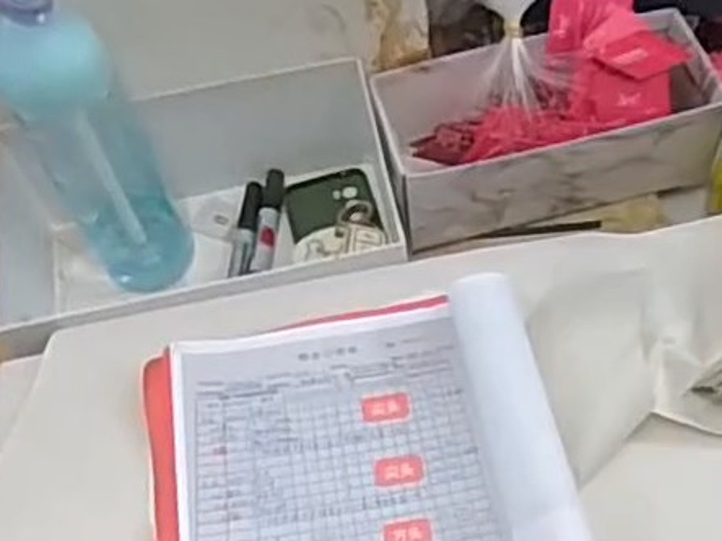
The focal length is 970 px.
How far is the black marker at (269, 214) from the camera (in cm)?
85.1
